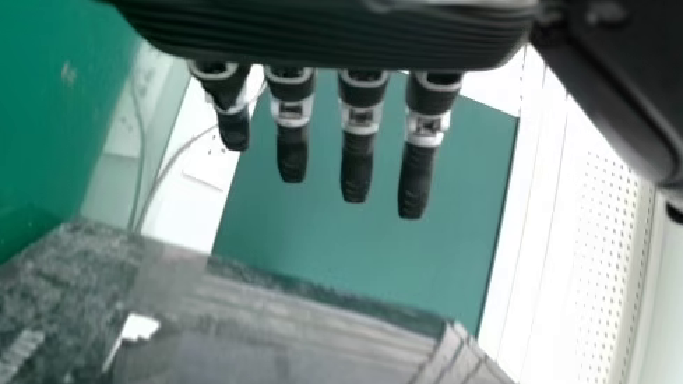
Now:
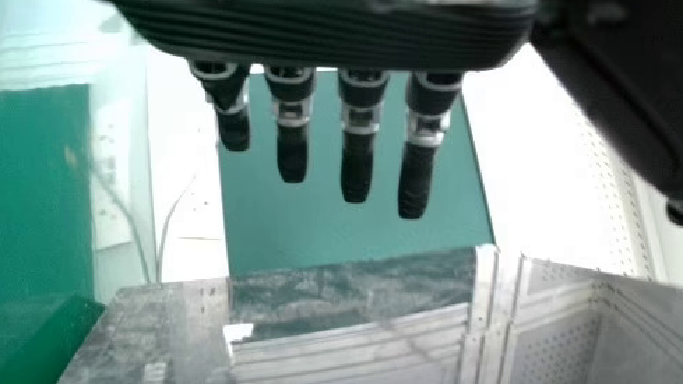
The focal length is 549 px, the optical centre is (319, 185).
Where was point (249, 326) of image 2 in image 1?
[156, 325]
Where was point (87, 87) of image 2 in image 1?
hidden
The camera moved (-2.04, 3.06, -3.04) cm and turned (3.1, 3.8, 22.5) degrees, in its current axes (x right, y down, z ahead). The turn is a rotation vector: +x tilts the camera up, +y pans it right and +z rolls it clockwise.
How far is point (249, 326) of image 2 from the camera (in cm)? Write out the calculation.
Match in image 1: (156, 325)
Lens distortion: too large to triangulate
Depth by eye ≈ 23.9 cm
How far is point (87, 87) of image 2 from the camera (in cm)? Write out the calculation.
Match in image 1: hidden, so can't triangulate
Depth by eye ≈ 36.2 cm
